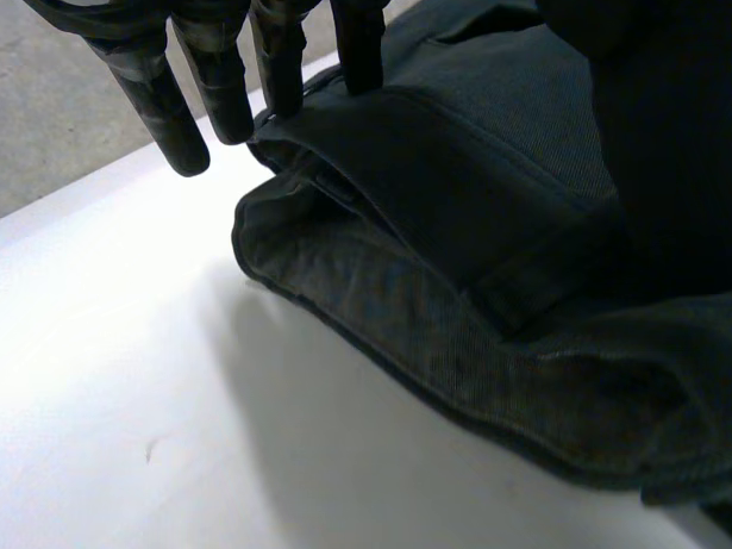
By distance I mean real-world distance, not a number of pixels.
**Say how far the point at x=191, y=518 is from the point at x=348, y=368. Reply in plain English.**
Somewhere around 10.8 centimeters.

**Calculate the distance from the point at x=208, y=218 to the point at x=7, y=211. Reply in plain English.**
It's about 29.5 centimeters.

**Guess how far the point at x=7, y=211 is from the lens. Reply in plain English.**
Somewhere near 53.2 centimeters.

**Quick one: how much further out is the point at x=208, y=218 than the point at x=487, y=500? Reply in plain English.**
Approximately 21.0 centimeters.

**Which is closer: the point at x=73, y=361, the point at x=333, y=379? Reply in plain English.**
It looks like the point at x=333, y=379 is nearer.

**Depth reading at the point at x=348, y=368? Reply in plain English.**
It's about 26.4 centimeters away.

